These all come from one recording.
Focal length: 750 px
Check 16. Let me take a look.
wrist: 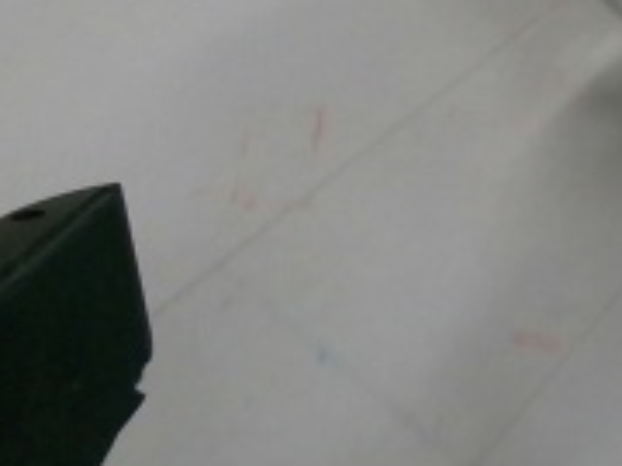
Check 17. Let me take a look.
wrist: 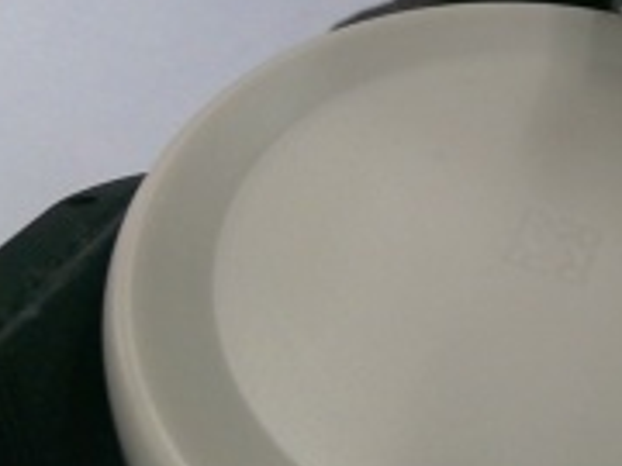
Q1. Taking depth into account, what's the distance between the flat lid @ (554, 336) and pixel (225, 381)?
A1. Somewhere around 3.0 cm.

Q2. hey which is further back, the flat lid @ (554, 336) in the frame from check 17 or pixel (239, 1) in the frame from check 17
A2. It's pixel (239, 1) in the frame from check 17.

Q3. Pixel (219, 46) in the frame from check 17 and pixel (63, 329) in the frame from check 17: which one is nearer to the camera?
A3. It's pixel (63, 329) in the frame from check 17.

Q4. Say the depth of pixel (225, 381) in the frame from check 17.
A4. Close to 7.0 cm.

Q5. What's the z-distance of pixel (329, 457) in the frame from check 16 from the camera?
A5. Depth: 18.5 cm.

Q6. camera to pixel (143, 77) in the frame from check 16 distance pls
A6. It's roughly 27.6 cm from the lens.

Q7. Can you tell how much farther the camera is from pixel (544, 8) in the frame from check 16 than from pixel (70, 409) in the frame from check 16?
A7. It's 21.1 cm farther away.

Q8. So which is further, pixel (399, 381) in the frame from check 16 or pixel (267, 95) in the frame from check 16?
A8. The more distant is pixel (267, 95) in the frame from check 16.

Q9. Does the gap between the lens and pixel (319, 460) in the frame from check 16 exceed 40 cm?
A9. no

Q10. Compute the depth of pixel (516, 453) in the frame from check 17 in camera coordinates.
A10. That's 6.1 cm.

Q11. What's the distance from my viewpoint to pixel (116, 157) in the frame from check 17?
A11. That's 32.2 cm.

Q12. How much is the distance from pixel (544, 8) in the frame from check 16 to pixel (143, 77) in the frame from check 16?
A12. Roughly 15.1 cm.

